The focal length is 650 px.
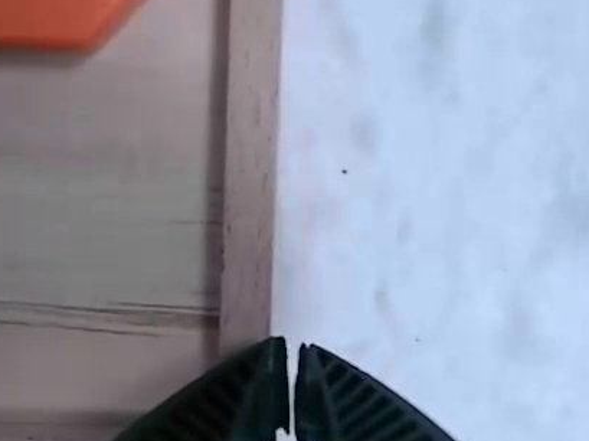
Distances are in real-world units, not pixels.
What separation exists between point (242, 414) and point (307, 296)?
3.5 centimetres

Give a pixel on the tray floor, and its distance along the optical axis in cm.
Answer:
(30, 196), 13.2 cm

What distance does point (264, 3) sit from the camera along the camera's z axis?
0.122 m

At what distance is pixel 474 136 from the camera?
13.0 centimetres

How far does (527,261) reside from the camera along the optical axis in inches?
5.19

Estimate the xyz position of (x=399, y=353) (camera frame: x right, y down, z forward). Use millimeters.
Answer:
(22, 28, 134)

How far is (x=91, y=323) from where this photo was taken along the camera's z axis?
13.4 centimetres

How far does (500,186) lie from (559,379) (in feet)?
0.141

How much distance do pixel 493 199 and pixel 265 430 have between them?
2.52 inches

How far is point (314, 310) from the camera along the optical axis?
134 millimetres

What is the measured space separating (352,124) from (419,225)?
0.080ft

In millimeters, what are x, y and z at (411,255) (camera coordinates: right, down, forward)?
(24, 7, 132)

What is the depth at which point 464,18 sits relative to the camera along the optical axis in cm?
12.8

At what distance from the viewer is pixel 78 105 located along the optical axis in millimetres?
130

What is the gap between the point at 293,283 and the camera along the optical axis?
0.133 metres
